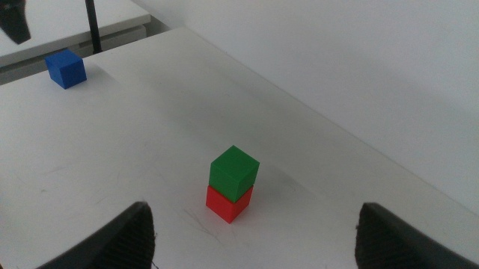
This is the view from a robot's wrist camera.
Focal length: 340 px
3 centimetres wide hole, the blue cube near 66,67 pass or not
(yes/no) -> no
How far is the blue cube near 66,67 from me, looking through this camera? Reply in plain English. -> The estimated depth of the blue cube near 66,67 from the camera is 26.7 inches.
